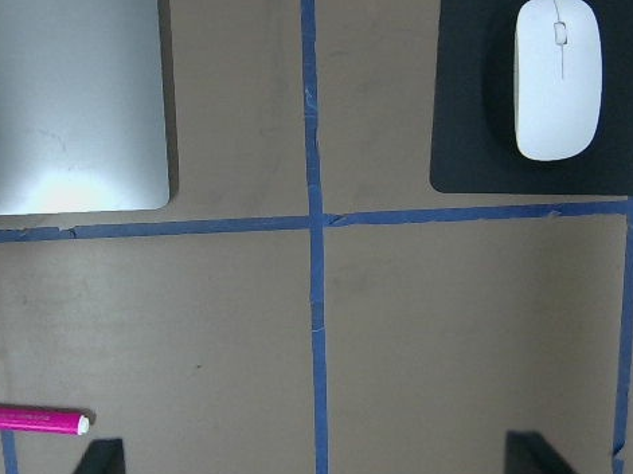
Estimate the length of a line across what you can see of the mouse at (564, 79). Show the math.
Physical span ≈ 6.0 cm
Edge pixels: (515, 79), (602, 79)
Span in the image = 602 - 515 = 87 px
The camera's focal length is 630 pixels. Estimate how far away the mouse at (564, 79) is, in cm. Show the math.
Depth = focal length * physical span / span in the image = 630 * 6.0 / 87 = 43.4 cm
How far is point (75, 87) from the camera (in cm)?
44.0
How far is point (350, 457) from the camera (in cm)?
49.9
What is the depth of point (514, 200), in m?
0.465
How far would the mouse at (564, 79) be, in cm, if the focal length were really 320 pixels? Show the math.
Depth = focal length * physical span / span in the image = 320 * 6.0 / 87 = 22.1 cm
